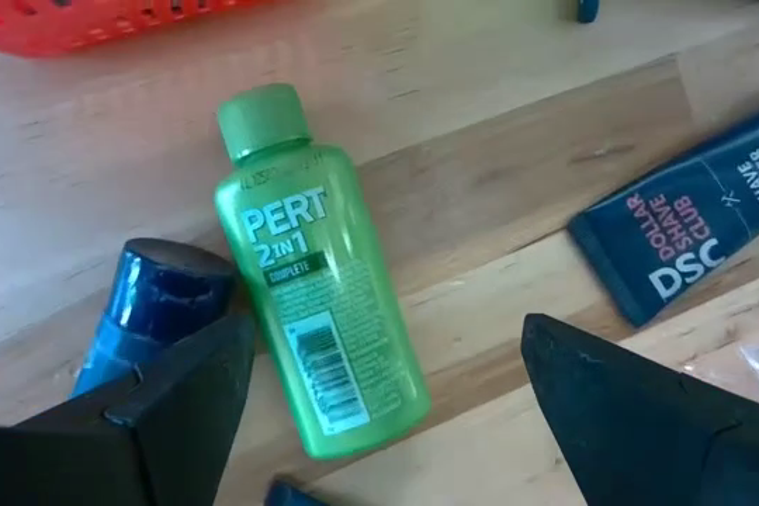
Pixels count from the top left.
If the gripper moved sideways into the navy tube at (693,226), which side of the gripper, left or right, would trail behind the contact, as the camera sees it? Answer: Left
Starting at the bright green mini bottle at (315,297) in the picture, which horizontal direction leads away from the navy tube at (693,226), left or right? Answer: Left
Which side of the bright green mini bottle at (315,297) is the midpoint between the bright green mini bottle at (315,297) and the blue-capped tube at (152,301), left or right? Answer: Left
